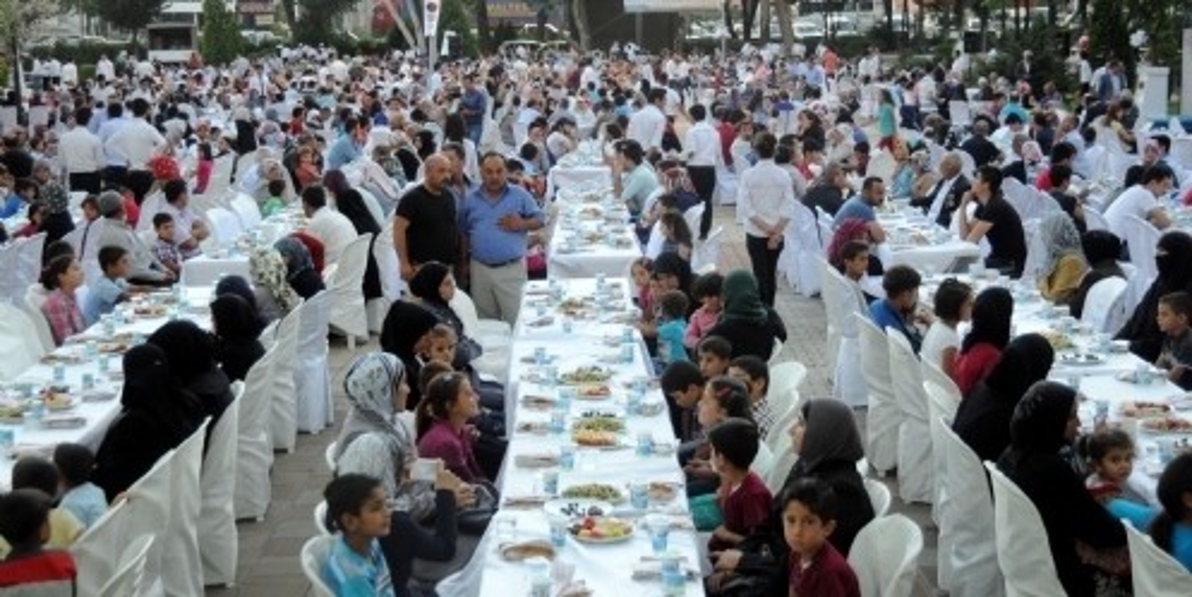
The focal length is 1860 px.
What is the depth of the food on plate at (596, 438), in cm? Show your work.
Edges: (573, 436), (619, 441)
True size ≈ 20.3 cm
Size in the image = √((619 − 573)² + (441 − 436)²) = 46 px
Distance from the camera = focal length × true size / size in the image = 1860 × 20.3 / 46 = 820.8 cm
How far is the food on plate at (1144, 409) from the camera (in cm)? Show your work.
Edges: (1118, 409), (1171, 409)
True size ≈ 24.0 cm
Size in the image = 1171 − 1118 = 53 px
Distance from the camera = focal length × true size / size in the image = 1860 × 24.0 / 53 = 842.3 cm
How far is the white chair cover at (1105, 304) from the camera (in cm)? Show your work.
Edges: (1116, 276), (1092, 331)
True size ≈ 36.0 cm
Size in the image = √((1116 − 1092)² + (331 − 276)²) = 60 px
Distance from the camera = focal length × true size / size in the image = 1860 × 36.0 / 60 = 1116.0 cm
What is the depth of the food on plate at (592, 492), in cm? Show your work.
Edges: (562, 491), (624, 498)
True size ≈ 24.4 cm
Size in the image = √((624 − 562)² + (498 − 491)²) = 62 px
Distance from the camera = focal length × true size / size in the image = 1860 × 24.4 / 62 = 732.0 cm
